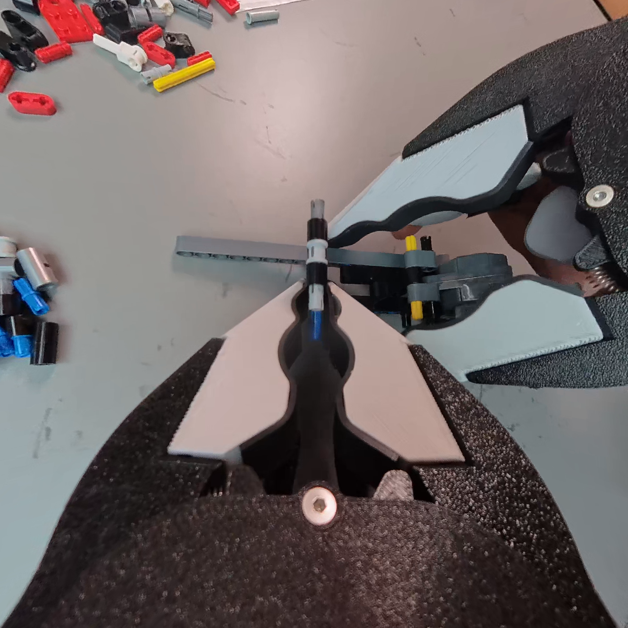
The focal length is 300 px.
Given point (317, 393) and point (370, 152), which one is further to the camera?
point (370, 152)

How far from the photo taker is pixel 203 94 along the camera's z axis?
0.550ft

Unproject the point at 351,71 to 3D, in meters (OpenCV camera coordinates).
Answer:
(0.027, -0.173, 0.212)

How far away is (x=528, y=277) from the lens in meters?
0.10

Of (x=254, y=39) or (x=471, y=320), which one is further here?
(x=254, y=39)

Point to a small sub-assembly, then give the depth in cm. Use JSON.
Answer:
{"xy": [316, 244], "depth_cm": 10.1}

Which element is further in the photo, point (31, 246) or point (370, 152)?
point (370, 152)

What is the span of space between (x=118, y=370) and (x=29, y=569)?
70 millimetres

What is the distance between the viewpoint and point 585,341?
0.09 metres

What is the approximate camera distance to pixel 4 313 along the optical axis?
110 millimetres

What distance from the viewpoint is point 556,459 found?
0.20m

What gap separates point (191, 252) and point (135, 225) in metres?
0.03

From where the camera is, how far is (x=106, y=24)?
0.15 meters

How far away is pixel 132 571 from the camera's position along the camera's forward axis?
0.144 ft

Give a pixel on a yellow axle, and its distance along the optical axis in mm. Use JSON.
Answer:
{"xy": [184, 74], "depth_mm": 161}

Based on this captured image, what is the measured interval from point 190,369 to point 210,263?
0.08 metres

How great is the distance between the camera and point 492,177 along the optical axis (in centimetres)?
10.1

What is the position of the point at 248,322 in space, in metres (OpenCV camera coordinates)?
(-0.024, 0.003, 0.107)

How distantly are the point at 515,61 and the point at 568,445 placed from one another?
0.23m
